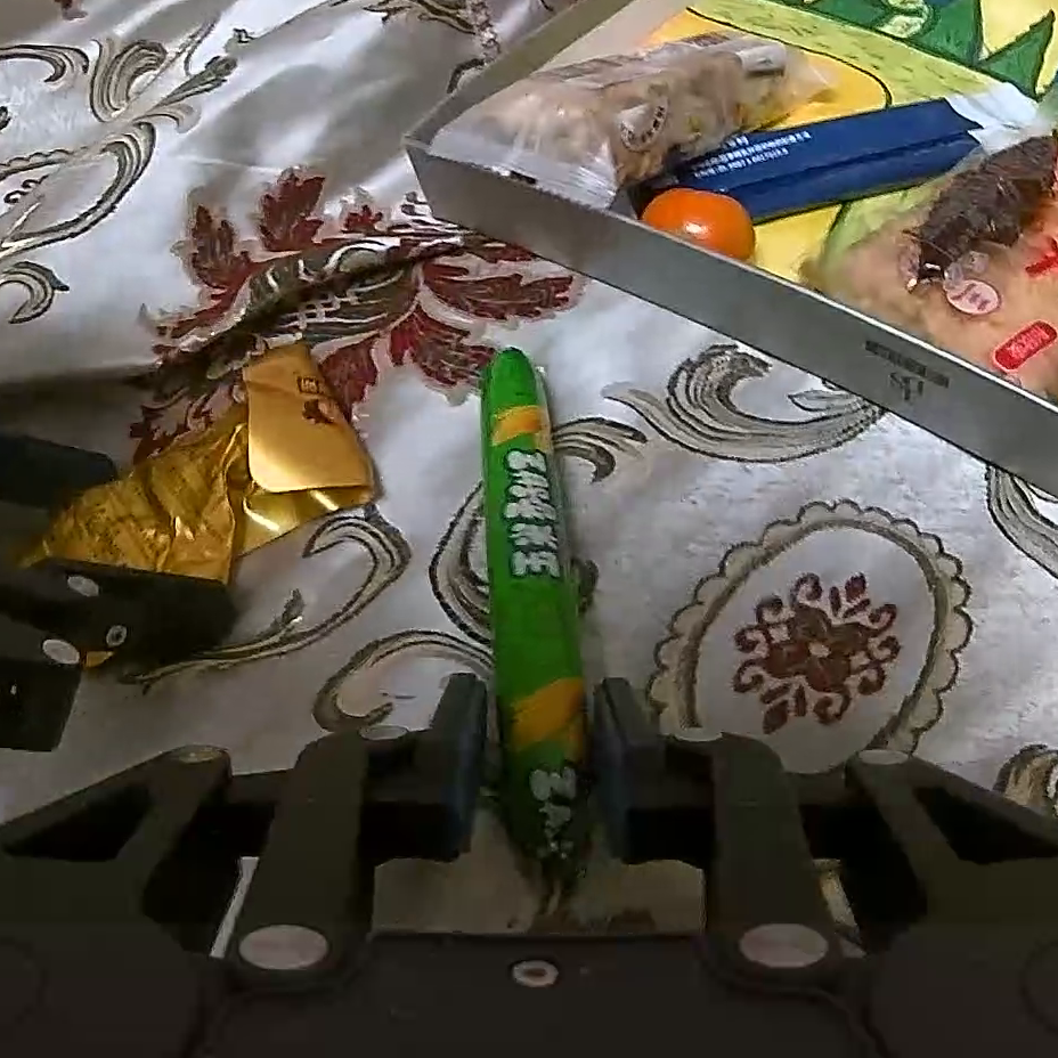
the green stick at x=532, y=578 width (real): 1.6 cm
